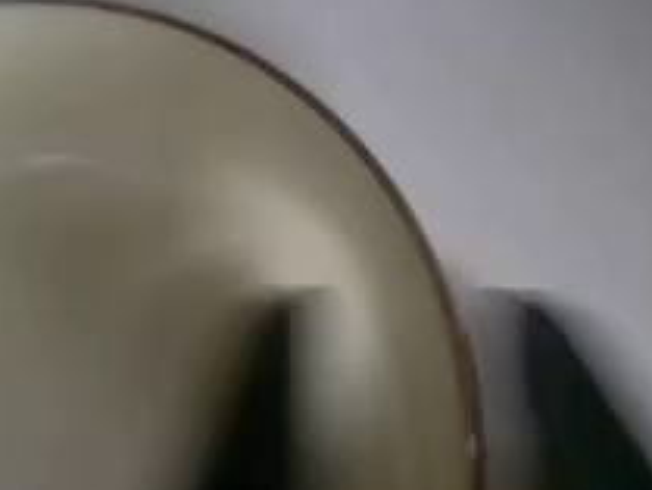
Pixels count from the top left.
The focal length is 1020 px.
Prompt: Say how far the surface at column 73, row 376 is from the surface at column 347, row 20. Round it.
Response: 8 cm

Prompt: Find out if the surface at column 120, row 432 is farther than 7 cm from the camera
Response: yes

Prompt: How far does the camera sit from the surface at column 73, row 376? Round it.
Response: 16 cm

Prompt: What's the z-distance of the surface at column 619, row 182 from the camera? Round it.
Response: 16 cm

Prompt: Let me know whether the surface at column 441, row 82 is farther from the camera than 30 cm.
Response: no

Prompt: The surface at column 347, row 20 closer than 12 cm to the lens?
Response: no

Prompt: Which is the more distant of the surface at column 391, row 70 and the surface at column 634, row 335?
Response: the surface at column 391, row 70

